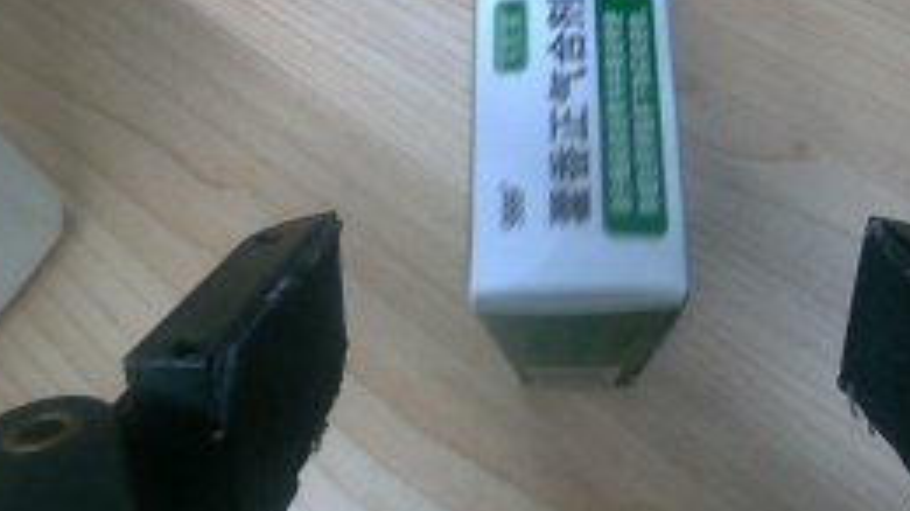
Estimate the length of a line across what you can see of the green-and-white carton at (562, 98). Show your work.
Actual size ≈ 2.6 cm
Opposite edges: (477, 98), (673, 98)
Size in the image = 673 - 477 = 196 px
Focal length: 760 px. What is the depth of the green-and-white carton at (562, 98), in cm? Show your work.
Distance = focal length · actual size / size in the image = 760 · 2.6 / 196 = 10.1 cm
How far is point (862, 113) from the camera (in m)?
0.20
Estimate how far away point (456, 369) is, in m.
0.18
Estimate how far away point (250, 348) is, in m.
0.07
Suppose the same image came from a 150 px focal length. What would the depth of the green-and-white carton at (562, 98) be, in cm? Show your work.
Distance = focal length · actual size / size in the image = 150 · 2.6 / 196 = 2.0 cm
